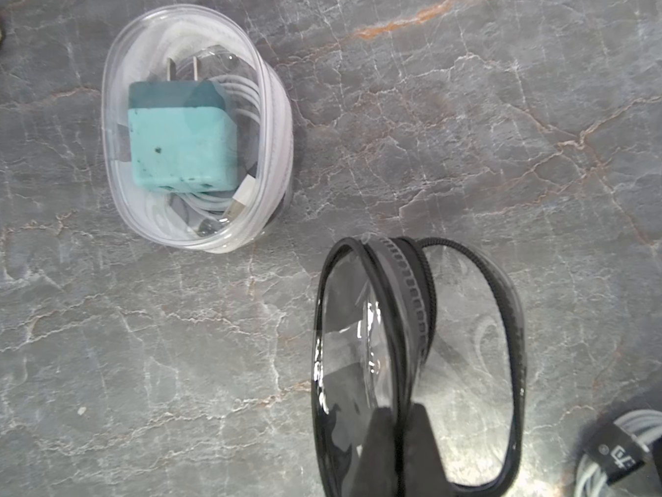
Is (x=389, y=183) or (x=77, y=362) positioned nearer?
(x=389, y=183)

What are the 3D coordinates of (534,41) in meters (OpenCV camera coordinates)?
(0.113, -0.108, 0.165)

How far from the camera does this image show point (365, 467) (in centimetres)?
7.2

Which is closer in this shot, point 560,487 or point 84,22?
point 560,487

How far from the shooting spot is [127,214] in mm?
171

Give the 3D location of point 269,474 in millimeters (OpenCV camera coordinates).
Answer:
(-31, 114, 193)

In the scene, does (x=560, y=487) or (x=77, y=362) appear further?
(x=77, y=362)

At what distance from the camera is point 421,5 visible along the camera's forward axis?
176mm

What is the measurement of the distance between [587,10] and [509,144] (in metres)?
0.084

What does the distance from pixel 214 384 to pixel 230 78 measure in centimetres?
15.5

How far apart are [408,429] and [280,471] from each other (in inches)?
5.67

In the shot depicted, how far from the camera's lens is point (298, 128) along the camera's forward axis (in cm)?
18.9

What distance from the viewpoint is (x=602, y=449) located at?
0.495 feet

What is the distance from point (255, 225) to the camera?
173 millimetres

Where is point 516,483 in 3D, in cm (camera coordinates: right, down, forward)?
(10.1, 11.9, 16.8)

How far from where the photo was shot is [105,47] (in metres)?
0.209

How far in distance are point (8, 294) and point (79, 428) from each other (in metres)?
0.079

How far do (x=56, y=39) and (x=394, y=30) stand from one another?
0.190 metres

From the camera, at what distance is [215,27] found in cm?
16.5

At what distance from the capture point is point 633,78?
0.155 m

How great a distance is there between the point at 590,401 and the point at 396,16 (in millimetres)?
226
